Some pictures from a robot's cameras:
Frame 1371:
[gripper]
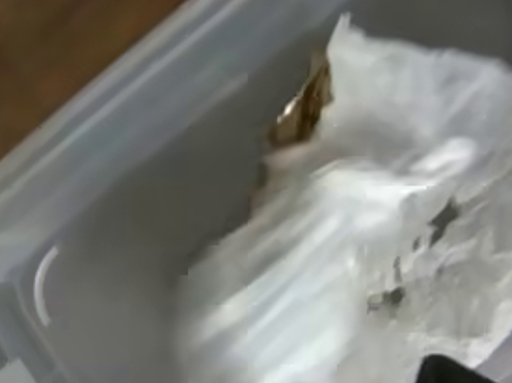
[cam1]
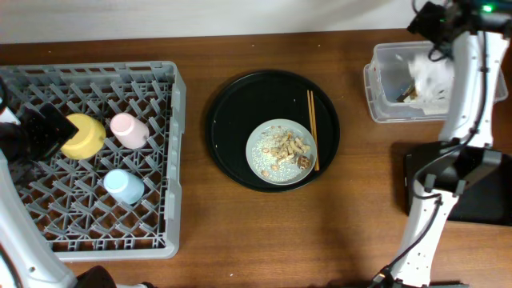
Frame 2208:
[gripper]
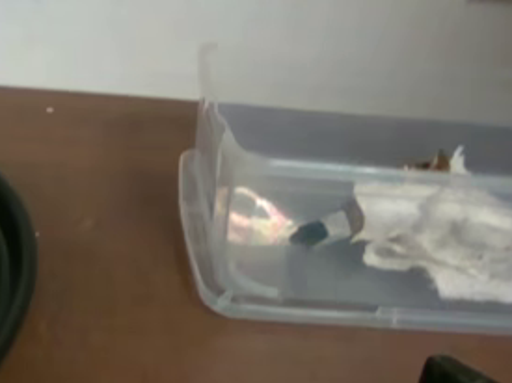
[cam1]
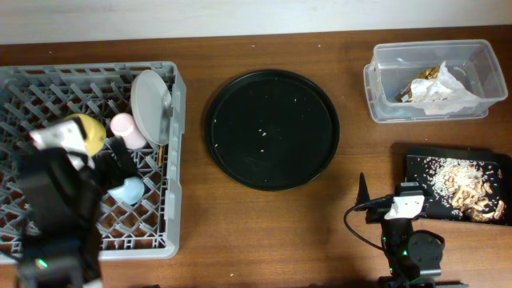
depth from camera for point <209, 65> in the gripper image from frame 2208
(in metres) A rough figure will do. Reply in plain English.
About 0.43 m from the camera.
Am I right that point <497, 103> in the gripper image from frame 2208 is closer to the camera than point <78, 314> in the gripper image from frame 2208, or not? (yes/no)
No
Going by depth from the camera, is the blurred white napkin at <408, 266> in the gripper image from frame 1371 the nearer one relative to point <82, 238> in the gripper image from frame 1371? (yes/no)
Yes
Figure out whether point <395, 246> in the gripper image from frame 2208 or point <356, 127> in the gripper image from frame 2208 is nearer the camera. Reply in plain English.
It looks like point <395, 246> in the gripper image from frame 2208 is nearer.
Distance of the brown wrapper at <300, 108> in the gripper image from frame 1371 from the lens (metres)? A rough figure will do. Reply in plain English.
Roughly 0.30 m.
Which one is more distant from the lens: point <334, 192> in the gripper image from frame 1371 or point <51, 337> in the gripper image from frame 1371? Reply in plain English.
It would be point <51, 337> in the gripper image from frame 1371.
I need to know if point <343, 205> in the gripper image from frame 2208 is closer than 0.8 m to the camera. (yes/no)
Yes
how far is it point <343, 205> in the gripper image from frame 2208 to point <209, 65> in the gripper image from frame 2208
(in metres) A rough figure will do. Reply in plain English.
About 0.16 m, straight-line.
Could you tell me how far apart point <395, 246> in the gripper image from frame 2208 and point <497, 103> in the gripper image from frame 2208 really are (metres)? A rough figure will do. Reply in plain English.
roughly 0.36 m
